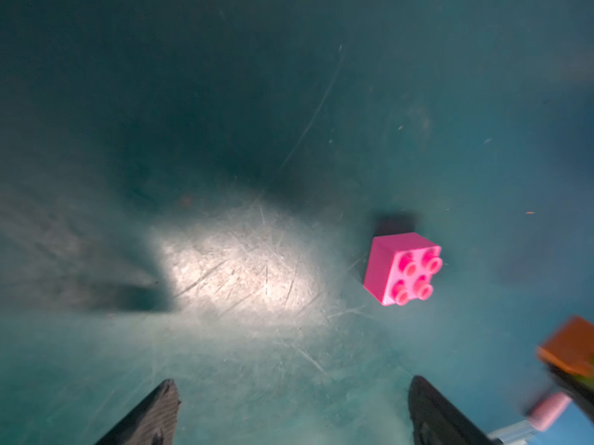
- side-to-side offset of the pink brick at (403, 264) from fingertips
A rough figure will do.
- right: 0.06 meters
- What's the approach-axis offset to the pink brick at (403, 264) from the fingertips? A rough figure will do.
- around 0.05 meters
